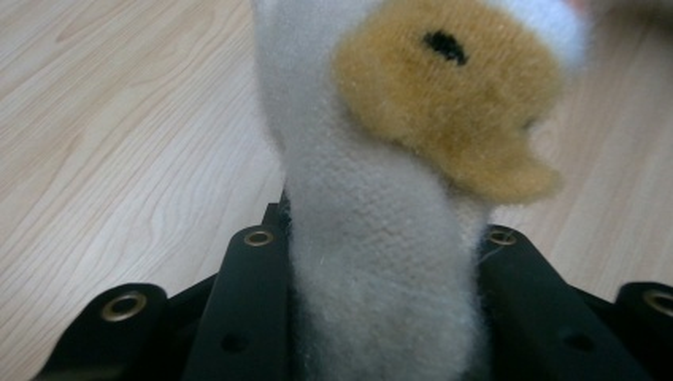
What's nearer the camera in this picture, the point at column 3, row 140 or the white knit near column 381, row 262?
the white knit near column 381, row 262
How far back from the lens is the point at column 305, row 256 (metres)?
0.071 m
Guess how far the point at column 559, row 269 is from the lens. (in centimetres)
20.3 cm
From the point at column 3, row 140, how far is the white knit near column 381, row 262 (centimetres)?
25.4 cm
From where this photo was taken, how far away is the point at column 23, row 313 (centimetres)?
17.7 cm
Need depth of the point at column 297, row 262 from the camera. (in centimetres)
7.3 cm
